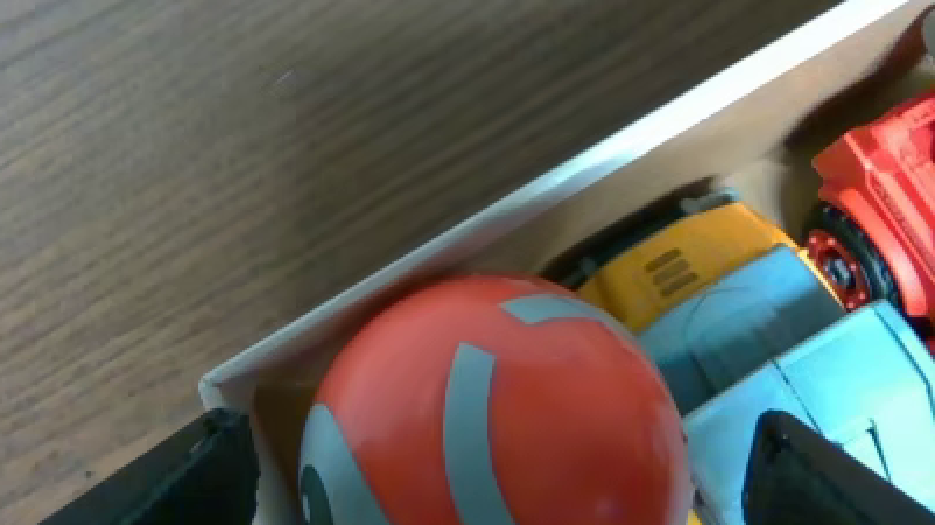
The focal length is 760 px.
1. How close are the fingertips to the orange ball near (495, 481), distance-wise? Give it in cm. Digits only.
0.7
